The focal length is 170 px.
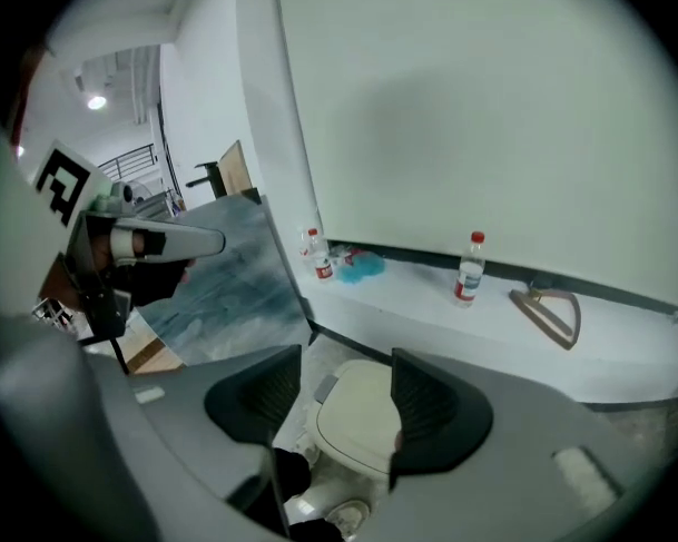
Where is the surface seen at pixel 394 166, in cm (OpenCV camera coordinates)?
(17.2, -32.6, 45.4)

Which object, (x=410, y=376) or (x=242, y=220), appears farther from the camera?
(x=242, y=220)

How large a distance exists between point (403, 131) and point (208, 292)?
762mm

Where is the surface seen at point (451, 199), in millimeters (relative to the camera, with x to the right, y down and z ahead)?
(326, -206, 407)

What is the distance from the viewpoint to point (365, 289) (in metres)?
0.617

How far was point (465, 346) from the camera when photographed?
38.8 cm

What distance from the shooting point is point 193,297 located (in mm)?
418

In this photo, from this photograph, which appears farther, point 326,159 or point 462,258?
point 326,159

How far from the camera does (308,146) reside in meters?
0.585

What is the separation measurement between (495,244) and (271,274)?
0.781 m

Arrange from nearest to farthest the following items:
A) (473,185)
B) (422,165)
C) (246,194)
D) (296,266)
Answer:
1. (473,185)
2. (422,165)
3. (246,194)
4. (296,266)

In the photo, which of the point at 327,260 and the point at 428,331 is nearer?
the point at 428,331

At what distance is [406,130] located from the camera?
0.371 m

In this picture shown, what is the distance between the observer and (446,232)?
18.35 inches

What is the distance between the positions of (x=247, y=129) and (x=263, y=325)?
0.743 m

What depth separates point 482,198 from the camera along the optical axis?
1.149 feet

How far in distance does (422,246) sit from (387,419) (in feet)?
1.689

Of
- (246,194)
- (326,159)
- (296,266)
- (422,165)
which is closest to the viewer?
(422,165)

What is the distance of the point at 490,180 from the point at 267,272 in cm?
78.0

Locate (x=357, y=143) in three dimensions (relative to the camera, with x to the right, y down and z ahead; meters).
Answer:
(0.061, -0.427, 0.474)

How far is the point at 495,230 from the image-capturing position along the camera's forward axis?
0.365 meters

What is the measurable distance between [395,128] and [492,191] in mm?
327

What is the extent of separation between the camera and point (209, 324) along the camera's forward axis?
467 mm
